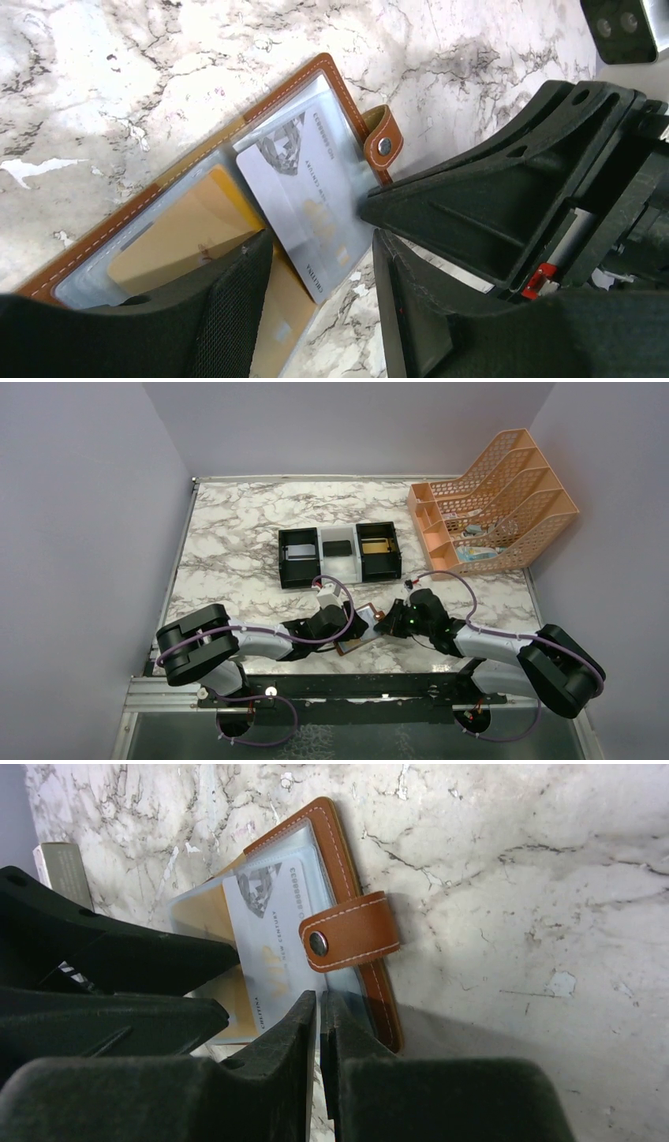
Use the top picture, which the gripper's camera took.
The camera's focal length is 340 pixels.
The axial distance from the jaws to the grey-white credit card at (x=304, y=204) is 19 mm.
